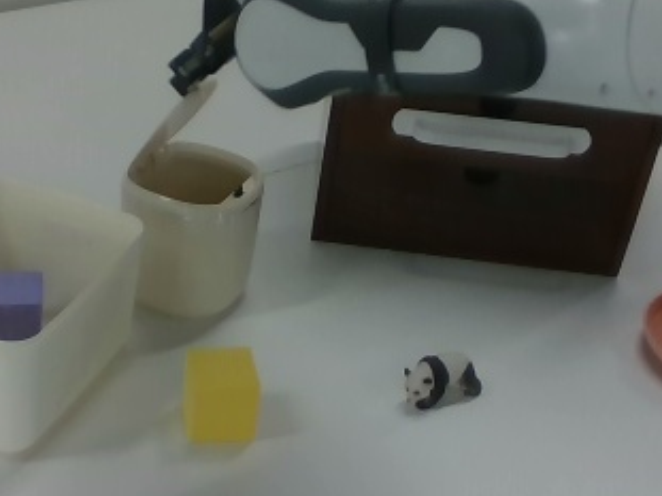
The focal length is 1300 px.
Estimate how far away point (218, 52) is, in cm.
112.5
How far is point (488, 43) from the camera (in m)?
0.803
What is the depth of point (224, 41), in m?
1.112
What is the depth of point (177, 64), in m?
1.131
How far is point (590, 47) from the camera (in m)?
0.781
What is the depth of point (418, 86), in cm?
85.0
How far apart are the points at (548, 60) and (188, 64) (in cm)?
41.2
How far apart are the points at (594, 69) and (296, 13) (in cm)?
21.4
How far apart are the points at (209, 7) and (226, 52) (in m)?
0.050
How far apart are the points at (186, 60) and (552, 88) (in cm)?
40.9
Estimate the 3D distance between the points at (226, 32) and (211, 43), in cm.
2.3
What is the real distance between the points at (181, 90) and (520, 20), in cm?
48.7
